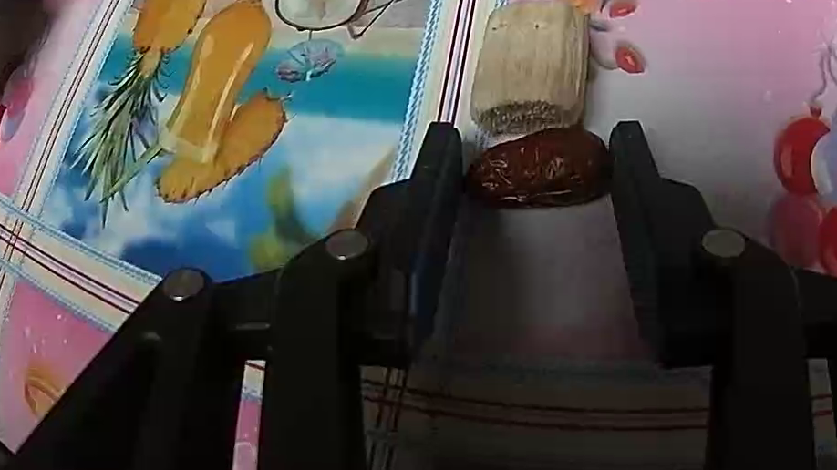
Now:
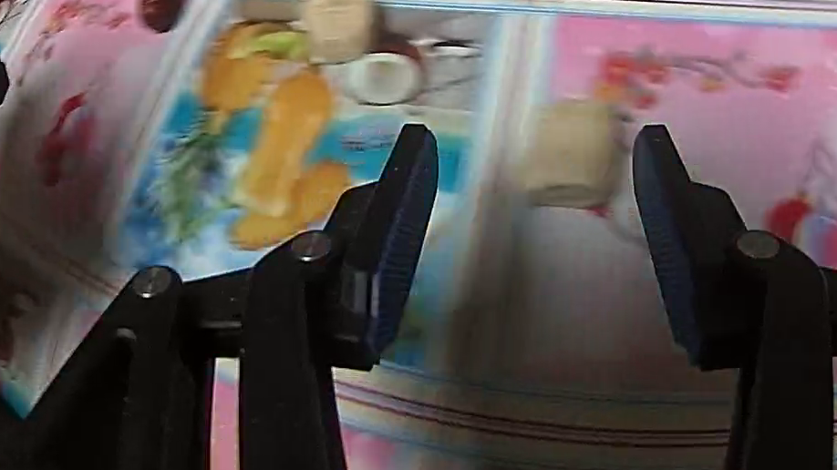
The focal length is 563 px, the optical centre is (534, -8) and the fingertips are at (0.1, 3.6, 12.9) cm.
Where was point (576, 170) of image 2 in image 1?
[539, 87]
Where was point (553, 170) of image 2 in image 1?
[511, 88]
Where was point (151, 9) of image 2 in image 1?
out of view
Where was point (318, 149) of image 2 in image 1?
[251, 83]
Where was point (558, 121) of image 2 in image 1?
[517, 31]
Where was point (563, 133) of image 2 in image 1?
[523, 45]
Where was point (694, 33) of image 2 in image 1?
out of view
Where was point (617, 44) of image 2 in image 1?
out of view
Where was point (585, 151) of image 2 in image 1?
[550, 65]
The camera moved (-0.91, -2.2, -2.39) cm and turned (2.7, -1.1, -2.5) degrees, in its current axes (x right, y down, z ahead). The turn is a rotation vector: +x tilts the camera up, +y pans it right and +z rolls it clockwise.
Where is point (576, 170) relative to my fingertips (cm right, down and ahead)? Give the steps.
Match in image 1: (539, 87)
Lens distortion: too large to triangulate
Depth by eye ≈ 13.8 cm
Right of the camera ≈ 1.1 cm
Down from the camera ≈ 4.6 cm
From the fingertips = (right, down, depth) - fingertips = (1.1, 4.6, 13.8) - (0.1, 3.6, 12.9) = (1.0, 1.0, 0.9) cm
Between the fingers? maybe
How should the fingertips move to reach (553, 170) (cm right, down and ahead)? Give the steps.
Match in image 1: (511, 88)
Lens distortion: too large to triangulate
Depth by eye ≈ 13.9 cm
Right of the camera ≈ 0.5 cm
Down from the camera ≈ 4.6 cm
From the fingertips = (right, down, depth) - fingertips = (0.5, 4.6, 13.9) - (0.1, 3.6, 12.9) = (0.4, 1.0, 1.0) cm
Between the fingers? maybe
